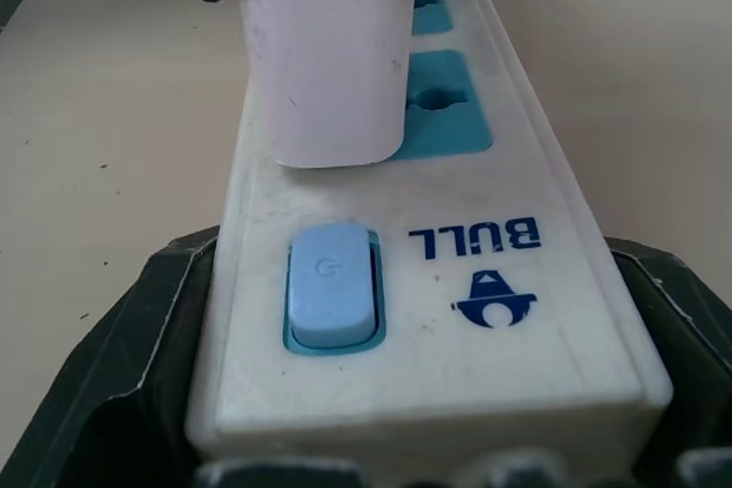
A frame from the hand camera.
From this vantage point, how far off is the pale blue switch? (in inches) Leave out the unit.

2.7

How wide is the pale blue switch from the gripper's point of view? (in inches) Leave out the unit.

0.4

